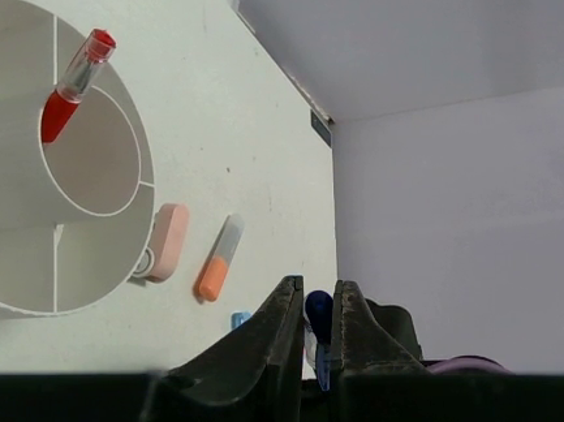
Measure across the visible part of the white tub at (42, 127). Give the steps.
Physical span ~ 14.7 cm
Edge pixels: (42, 8), (42, 314)
Apparent span = 314 - 8 = 306 px
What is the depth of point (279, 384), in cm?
8.0
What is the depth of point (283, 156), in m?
0.754
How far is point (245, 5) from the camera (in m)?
0.705
